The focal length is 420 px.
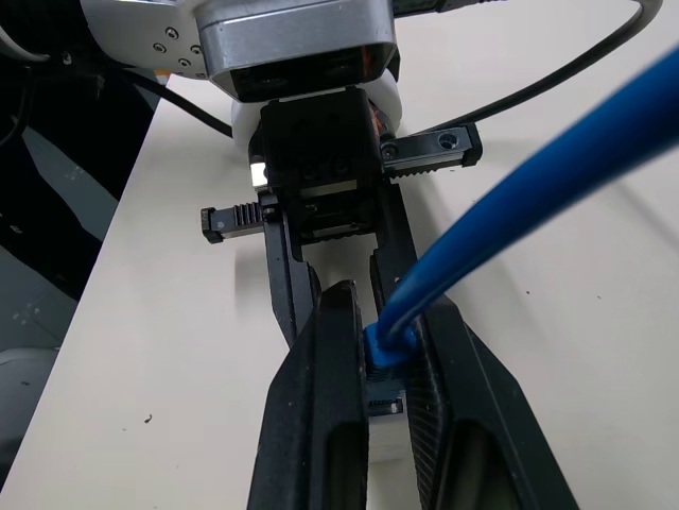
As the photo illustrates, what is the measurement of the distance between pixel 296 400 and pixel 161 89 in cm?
20.9

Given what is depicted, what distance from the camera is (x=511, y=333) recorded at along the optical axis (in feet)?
0.55

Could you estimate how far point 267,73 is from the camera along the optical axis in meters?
0.09

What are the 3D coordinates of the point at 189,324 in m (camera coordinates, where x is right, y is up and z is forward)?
(-0.068, -0.032, 0.194)

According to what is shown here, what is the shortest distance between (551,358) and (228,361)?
0.431 feet

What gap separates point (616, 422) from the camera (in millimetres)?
142

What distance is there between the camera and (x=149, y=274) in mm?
216

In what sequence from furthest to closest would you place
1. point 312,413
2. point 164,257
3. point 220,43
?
point 164,257
point 220,43
point 312,413

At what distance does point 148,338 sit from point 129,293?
31 mm

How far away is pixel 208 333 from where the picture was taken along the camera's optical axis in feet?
0.62

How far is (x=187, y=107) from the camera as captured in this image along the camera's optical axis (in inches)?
8.95

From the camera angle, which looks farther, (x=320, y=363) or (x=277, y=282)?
(x=277, y=282)

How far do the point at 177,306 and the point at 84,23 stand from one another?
0.426 ft

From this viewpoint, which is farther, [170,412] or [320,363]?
[170,412]

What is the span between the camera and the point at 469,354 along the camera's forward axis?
68 mm

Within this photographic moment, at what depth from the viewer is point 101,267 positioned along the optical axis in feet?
0.74

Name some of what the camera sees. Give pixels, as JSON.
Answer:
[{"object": "blue cable", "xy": [508, 202]}]

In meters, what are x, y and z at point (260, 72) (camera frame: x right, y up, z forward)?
(-0.016, 0.040, 0.090)
